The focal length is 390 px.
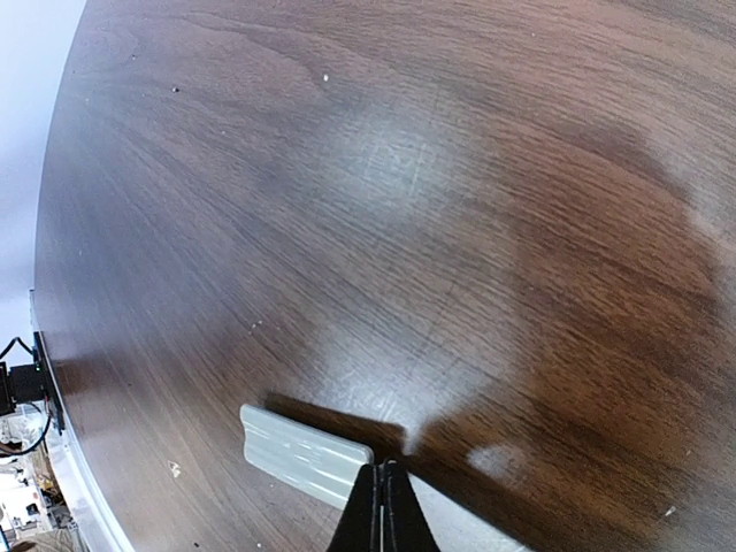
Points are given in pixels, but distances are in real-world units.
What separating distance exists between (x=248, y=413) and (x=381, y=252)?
0.257ft

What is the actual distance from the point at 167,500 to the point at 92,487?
11.87 inches

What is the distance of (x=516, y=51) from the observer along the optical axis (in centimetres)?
7.7

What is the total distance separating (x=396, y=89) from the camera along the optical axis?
0.096 metres

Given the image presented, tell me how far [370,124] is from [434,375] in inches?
2.67

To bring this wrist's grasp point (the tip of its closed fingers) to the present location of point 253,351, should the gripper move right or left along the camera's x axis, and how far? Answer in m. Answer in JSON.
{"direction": "left", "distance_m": 0.044}

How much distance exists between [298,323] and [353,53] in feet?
0.277

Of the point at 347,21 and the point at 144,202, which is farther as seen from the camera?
the point at 144,202

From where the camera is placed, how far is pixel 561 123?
74 mm

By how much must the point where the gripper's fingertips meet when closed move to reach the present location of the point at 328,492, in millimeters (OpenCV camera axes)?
(-16, 13, 15)

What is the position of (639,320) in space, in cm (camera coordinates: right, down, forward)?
(5.4, 1.0, 6.6)

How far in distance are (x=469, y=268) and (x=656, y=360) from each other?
0.047 m

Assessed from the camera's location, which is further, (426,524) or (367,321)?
(367,321)

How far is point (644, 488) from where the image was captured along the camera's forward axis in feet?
0.210

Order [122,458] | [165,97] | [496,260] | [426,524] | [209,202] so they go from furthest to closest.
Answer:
[122,458], [165,97], [209,202], [496,260], [426,524]

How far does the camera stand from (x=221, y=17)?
14.4 centimetres

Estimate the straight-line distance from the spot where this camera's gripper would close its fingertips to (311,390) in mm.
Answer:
38

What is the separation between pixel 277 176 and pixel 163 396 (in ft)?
0.460

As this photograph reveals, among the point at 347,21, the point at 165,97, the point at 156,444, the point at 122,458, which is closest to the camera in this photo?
the point at 347,21

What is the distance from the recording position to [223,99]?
0.460 feet

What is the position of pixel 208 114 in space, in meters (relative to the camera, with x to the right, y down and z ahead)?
(-0.070, -0.068, 0.147)

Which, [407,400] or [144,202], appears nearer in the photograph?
[407,400]

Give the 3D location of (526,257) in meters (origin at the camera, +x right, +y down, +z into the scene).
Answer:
(0.033, -0.004, 0.080)

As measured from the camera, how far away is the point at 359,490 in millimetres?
77

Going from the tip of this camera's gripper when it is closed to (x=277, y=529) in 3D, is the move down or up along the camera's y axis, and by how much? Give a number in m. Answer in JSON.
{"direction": "down", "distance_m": 0.052}

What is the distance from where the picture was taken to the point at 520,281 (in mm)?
81

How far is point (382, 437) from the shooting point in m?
0.103
